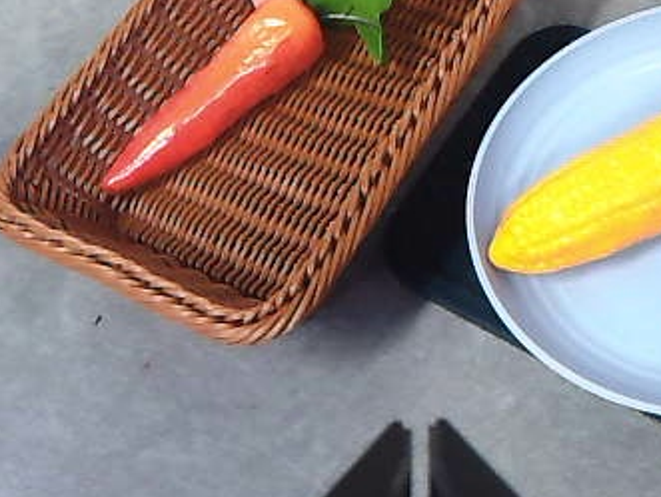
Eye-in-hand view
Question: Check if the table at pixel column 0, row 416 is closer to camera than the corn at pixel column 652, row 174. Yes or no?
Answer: No.

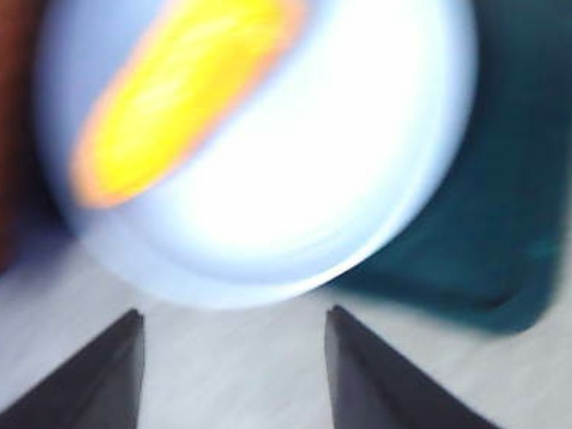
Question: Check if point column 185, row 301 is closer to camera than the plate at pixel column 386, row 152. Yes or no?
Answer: No.

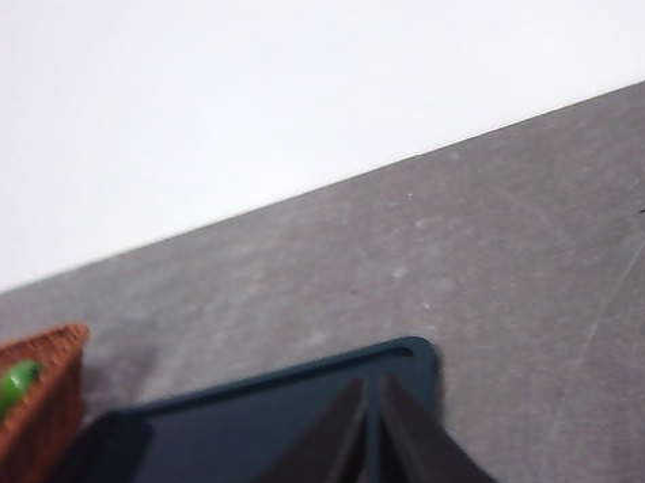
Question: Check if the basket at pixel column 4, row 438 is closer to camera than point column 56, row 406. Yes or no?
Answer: Yes.

